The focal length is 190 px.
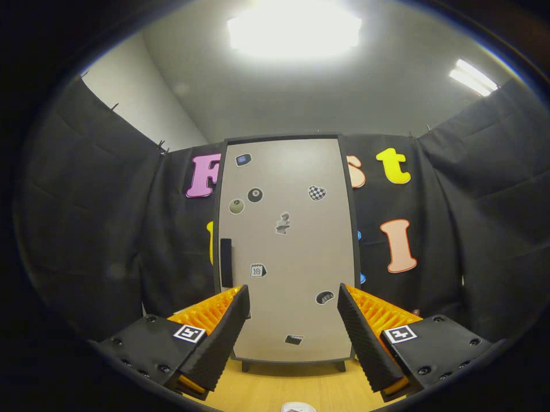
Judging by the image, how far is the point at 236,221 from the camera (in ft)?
1.587

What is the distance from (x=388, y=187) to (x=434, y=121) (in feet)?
6.317

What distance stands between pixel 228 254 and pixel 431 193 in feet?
3.345

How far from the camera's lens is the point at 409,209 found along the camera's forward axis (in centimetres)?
78.2

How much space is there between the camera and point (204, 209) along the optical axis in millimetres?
950

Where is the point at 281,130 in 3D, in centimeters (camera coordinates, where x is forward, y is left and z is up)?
(234.2, -6.0, 117.1)

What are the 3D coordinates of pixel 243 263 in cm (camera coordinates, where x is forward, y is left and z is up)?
(45.0, 8.4, -16.5)

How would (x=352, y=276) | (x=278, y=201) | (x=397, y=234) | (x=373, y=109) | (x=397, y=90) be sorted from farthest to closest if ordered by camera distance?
(x=373, y=109) > (x=397, y=90) > (x=397, y=234) > (x=278, y=201) > (x=352, y=276)

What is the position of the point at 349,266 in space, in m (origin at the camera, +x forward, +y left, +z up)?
(0.404, -0.177, -0.169)

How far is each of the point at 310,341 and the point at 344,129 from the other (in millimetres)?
2499

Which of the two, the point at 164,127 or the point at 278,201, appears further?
the point at 164,127

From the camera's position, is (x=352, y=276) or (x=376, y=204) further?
(x=376, y=204)

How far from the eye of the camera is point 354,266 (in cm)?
40.2

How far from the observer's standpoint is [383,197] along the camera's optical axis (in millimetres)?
845

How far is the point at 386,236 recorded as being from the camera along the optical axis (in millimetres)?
768

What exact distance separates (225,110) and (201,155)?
1.382 meters

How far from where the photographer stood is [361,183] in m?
0.894

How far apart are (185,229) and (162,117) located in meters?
1.608

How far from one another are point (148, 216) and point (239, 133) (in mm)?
1976

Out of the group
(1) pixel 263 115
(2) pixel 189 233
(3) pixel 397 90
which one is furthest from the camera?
(1) pixel 263 115

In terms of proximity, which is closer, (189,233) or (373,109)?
(189,233)

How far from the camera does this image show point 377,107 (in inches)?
65.45

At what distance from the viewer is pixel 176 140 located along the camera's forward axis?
74.39 inches
